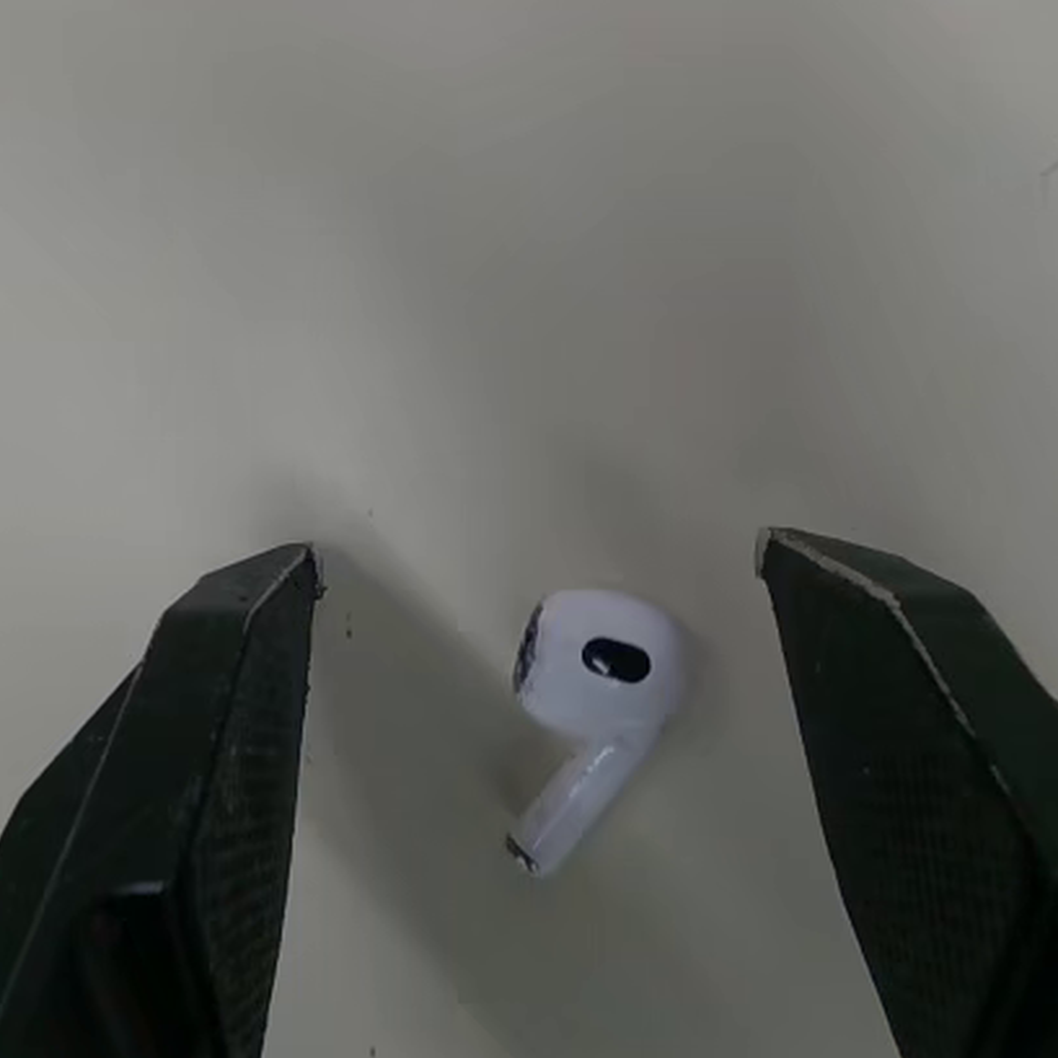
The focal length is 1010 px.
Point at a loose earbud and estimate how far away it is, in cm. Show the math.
Pixel: (588, 689)
Edges: (597, 822), (601, 592)
Apparent size = √((601 - 597)² + (822 - 592)²) = 230 px
Actual size ≈ 2.4 cm
Depth = focal length × actual size / apparent size = 1010 × 2.4 / 230 = 10.5 cm
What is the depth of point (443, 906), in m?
0.106
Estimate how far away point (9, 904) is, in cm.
6.0
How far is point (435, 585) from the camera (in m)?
0.105
